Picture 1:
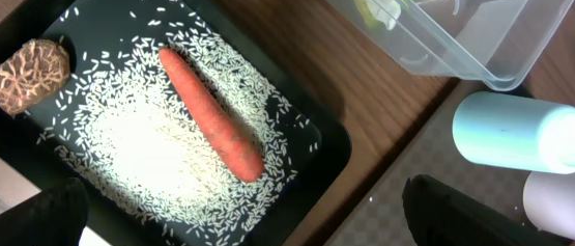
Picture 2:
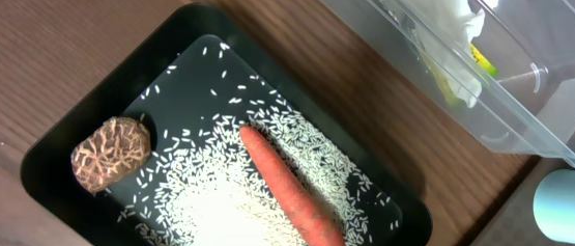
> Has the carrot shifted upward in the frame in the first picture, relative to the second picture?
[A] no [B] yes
B
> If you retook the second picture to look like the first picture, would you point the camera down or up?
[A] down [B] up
A
